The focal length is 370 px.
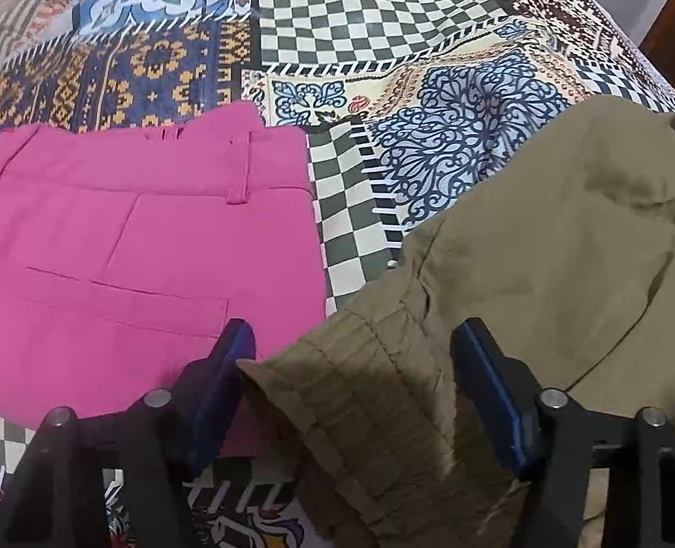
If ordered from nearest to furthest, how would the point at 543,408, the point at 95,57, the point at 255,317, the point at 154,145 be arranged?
1. the point at 543,408
2. the point at 255,317
3. the point at 154,145
4. the point at 95,57

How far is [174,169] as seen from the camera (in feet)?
0.53

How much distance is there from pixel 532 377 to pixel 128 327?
133 millimetres

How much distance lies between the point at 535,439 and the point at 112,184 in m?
0.19

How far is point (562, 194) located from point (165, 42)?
0.28m

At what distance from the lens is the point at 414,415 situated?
104 mm

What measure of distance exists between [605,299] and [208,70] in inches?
10.32

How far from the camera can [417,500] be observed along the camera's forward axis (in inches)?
3.74

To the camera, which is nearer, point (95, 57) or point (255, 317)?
point (255, 317)

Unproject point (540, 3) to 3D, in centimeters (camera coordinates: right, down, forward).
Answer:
(19.7, -25.8, 24.5)

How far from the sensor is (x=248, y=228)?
150 millimetres

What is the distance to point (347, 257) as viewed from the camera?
0.545 ft

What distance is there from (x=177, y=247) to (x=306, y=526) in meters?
0.12

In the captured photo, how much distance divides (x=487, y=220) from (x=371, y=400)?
7.5 cm

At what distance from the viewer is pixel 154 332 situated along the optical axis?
0.12 m

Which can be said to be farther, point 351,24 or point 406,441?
point 351,24

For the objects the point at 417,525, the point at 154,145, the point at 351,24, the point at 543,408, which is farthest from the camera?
the point at 351,24

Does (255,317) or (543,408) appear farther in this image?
(255,317)

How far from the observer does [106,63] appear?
20.0 cm

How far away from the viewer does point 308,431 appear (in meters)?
0.11

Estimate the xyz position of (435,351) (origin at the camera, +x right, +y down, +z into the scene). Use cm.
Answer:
(3.1, 2.5, 11.3)

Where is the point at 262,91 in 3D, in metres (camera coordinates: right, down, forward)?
(-0.051, -0.119, 0.218)

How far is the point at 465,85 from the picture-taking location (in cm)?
16.9
